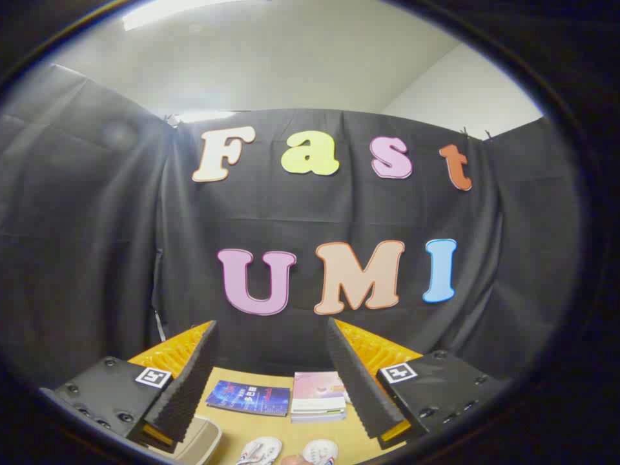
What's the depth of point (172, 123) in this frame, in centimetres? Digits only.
95.6
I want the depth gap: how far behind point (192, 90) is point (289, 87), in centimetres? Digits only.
29.4
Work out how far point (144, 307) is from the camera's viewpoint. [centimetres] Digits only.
65.3
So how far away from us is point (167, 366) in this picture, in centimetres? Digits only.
6.3
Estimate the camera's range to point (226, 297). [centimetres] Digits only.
78.3
